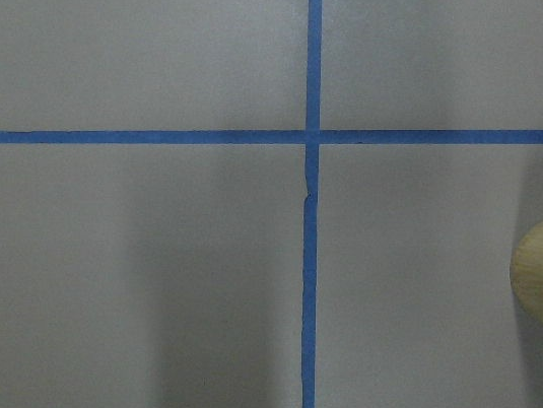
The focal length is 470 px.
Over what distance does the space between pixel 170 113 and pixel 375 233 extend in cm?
18.0

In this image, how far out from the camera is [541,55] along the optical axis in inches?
13.11

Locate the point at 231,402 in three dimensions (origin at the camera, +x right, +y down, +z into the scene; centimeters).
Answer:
(-3.0, 14.9, 35.3)

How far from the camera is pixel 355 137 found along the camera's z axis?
1.135 feet

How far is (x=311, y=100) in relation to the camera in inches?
13.76

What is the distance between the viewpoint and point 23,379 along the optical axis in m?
0.370

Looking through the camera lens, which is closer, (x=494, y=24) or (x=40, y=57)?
(x=494, y=24)

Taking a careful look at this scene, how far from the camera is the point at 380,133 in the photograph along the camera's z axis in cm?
34.4

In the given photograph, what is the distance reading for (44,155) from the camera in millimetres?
370

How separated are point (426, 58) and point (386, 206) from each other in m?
0.112

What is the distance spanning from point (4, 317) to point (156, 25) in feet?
0.847

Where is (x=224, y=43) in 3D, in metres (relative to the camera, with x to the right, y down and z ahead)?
(-0.035, -0.122, 0.356)

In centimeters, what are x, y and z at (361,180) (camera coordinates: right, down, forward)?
(6.7, -1.8, 34.5)

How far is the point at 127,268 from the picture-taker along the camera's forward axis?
363 mm

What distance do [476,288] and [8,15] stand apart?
416 mm

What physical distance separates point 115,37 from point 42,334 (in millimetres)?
239

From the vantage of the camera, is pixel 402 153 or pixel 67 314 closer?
pixel 402 153

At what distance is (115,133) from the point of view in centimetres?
36.4

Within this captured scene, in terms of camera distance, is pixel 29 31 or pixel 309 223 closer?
pixel 309 223

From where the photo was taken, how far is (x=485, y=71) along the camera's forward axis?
0.337 m

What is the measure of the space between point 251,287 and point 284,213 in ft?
0.201
